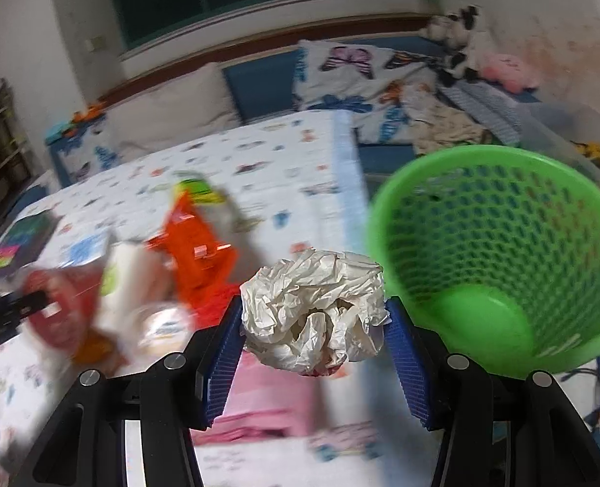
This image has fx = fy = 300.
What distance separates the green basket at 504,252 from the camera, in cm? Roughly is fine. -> 38 cm
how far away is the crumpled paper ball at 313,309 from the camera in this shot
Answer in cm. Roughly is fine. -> 11 cm
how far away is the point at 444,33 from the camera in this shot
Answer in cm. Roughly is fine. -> 102 cm
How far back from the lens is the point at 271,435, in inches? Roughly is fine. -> 7 in
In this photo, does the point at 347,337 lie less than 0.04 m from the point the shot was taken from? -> No
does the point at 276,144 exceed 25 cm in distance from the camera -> Yes
